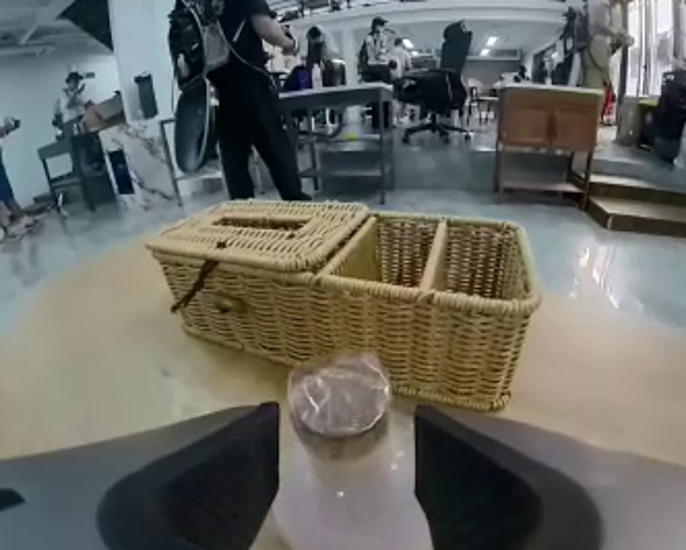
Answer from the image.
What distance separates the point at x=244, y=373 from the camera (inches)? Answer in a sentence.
The point at x=244, y=373 lies at roughly 10.1 in from the camera.
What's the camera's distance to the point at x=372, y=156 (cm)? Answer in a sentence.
From the viewpoint of this photo, the point at x=372, y=156 is 235.2 cm away.
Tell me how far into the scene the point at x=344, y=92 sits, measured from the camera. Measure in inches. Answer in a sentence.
The point at x=344, y=92 is at a depth of 72.3 in.
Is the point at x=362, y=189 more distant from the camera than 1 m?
yep
